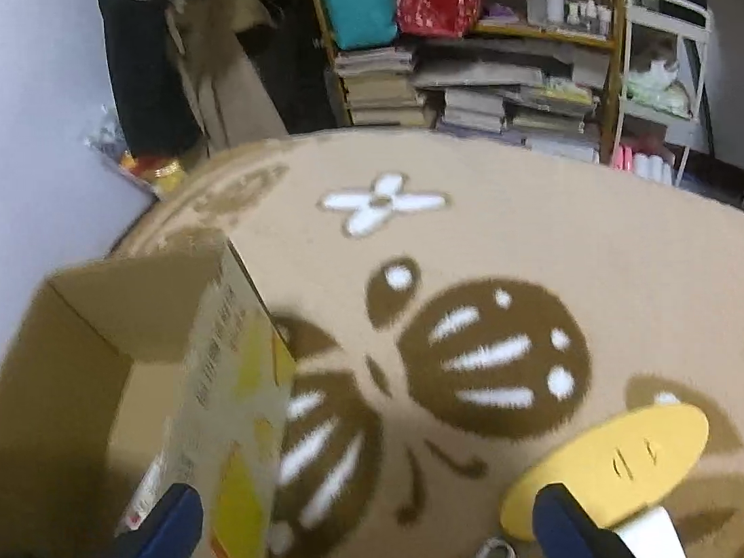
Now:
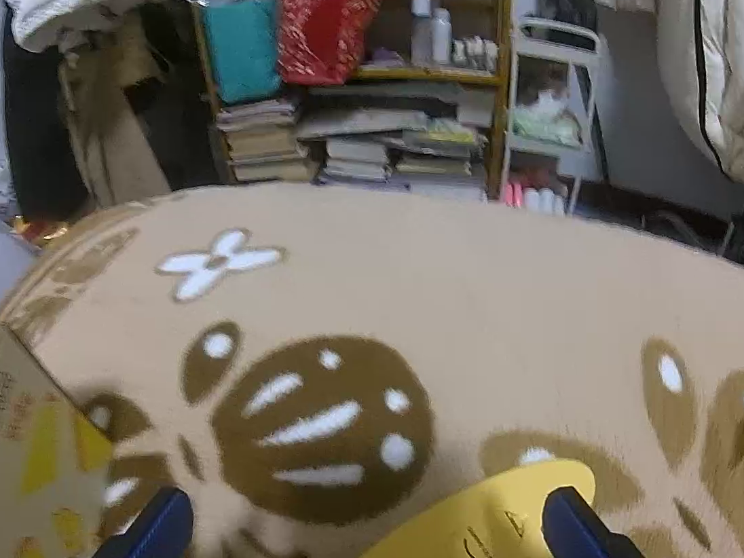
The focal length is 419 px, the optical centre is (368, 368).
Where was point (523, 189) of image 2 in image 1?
[634, 153]
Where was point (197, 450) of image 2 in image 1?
[385, 369]
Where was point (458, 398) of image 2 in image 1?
[608, 343]
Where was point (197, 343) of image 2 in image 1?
[378, 274]
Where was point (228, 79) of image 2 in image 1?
[344, 27]
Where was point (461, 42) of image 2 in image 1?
[575, 4]
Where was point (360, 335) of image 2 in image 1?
[527, 280]
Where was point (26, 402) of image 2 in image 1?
[242, 316]
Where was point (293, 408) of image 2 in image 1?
[473, 338]
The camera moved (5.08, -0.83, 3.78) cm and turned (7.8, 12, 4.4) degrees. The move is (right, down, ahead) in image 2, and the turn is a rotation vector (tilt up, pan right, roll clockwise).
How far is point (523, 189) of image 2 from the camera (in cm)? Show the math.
Match in image 1: (634, 153)
Lens distortion: too large to triangulate
Depth ≈ 95.2 cm
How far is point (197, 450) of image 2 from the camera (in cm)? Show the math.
Match in image 1: (385, 369)
Lens distortion: too large to triangulate
Depth ≈ 20.8 cm
